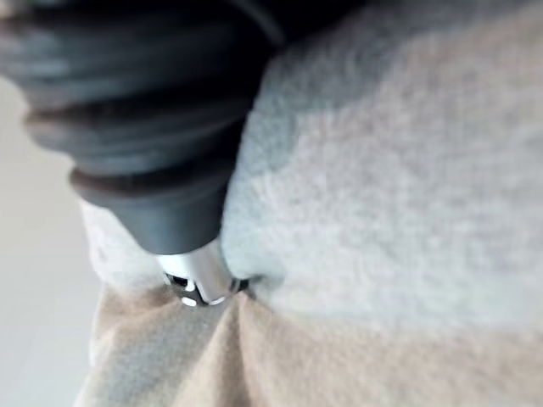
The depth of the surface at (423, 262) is 0.054 meters.
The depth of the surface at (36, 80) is 0.047 meters.
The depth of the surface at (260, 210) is 0.068 meters.
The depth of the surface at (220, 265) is 0.085 meters.
